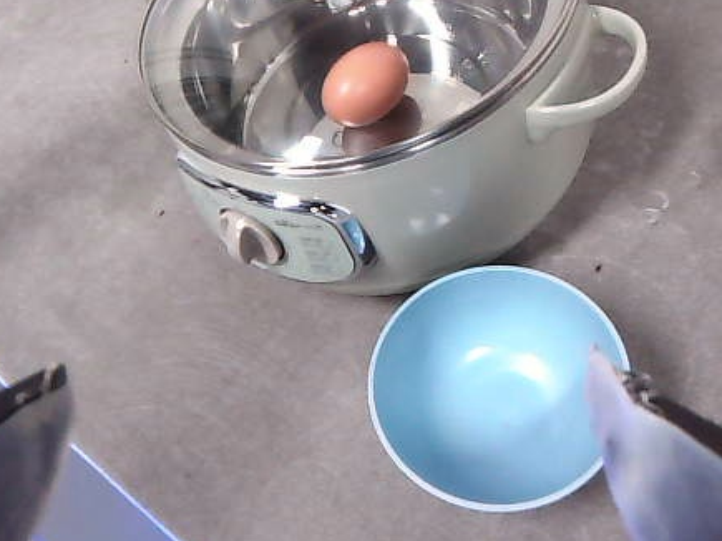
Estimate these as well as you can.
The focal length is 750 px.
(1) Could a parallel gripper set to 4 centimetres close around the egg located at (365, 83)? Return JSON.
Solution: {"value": false}
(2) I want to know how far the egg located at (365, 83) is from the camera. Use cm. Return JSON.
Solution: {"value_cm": 43.2}
